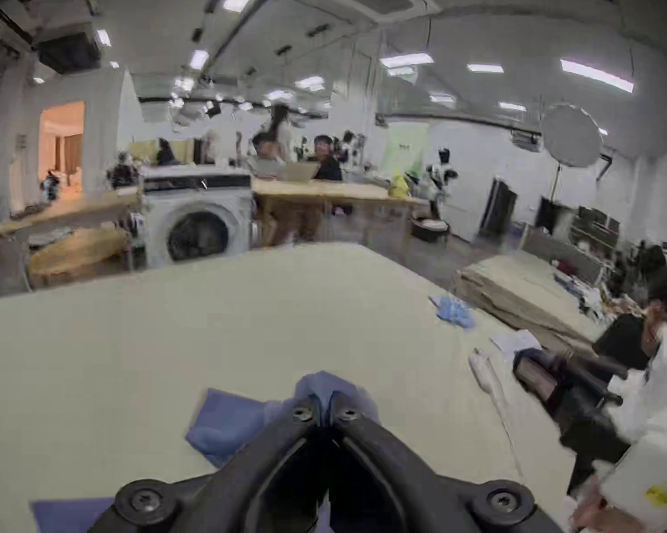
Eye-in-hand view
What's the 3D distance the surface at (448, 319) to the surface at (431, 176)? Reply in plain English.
About 3.4 m, straight-line.
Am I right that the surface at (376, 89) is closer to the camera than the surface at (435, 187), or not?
no
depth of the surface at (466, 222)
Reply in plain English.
The surface at (466, 222) sits about 4.6 m away.
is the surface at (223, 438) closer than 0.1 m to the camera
no
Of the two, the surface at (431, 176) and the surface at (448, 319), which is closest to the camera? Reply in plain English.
Looks like the surface at (448, 319).
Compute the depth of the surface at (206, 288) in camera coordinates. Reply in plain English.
0.6 m from the camera.
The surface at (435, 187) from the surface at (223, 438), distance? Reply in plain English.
Estimated: 4.0 m.
